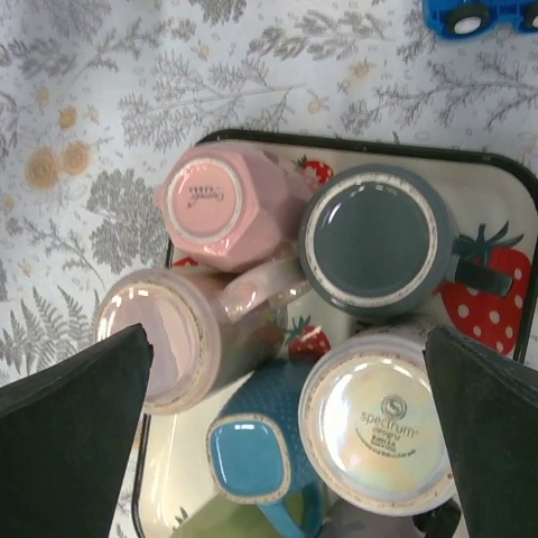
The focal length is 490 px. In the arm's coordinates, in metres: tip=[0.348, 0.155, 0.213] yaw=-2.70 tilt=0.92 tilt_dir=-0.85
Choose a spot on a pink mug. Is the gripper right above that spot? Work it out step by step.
Pink mug: at (233, 193)
Where the gripper would land: (363, 308)
Gap right in the picture: about -0.065 m
Gap up in the picture: about 0.062 m
Picture right, in the arm's axes = (cos(yaw), sin(yaw)) = (cos(-2.70), sin(-2.70)) = (-0.904, -0.427)
Picture up, in the arm's axes = (-sin(yaw), cos(yaw)) = (0.427, -0.904)
Move = gap right * picture right + gap up * picture up = -0.065 * (-0.904, -0.427) + 0.062 * (0.427, -0.904) = (0.085, -0.028) m
Target = tip + move = (0.348, 0.155) + (0.085, -0.028) = (0.433, 0.127) m
Length of the move = sqrt(0.085^2 + (-0.028)^2) = 0.089 m
Lined up (within 0.02 m)? 0.089 >= 0.02, so no
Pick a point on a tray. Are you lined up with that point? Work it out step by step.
Tray: at (493, 193)
Where the gripper would land: (363, 308)
Gap right in the picture: about 0.069 m
Gap up in the picture: about 0.070 m
Picture right, in the arm's axes = (cos(yaw), sin(yaw)) = (cos(-2.70), sin(-2.70)) = (-0.904, -0.427)
Picture up, in the arm's axes = (-sin(yaw), cos(yaw)) = (0.427, -0.904)
Move = gap right * picture right + gap up * picture up = 0.069 * (-0.904, -0.427) + 0.070 * (0.427, -0.904) = (-0.032, -0.093) m
Target = tip + move = (0.348, 0.155) + (-0.032, -0.093) = (0.316, 0.062) m
Length of the move = sqrt((-0.032)^2 + (-0.093)^2) = 0.098 m
Lined up (within 0.02 m)? 0.098 >= 0.02, so no
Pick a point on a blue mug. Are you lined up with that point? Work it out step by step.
Blue mug: at (259, 465)
Where the gripper would land: (363, 308)
Gap right in the picture: about -0.054 m
Gap up in the picture: about -0.087 m
Picture right, in the arm's axes = (cos(yaw), sin(yaw)) = (cos(-2.70), sin(-2.70)) = (-0.904, -0.427)
Picture up, in the arm's axes = (-sin(yaw), cos(yaw)) = (0.427, -0.904)
Move = gap right * picture right + gap up * picture up = -0.054 * (-0.904, -0.427) + (-0.087) * (0.427, -0.904) = (0.012, 0.102) m
Target = tip + move = (0.348, 0.155) + (0.012, 0.102) = (0.360, 0.257) m
Length of the move = sqrt(0.012^2 + 0.102^2) = 0.103 m
Lined up (within 0.02 m)? 0.103 >= 0.02, so no
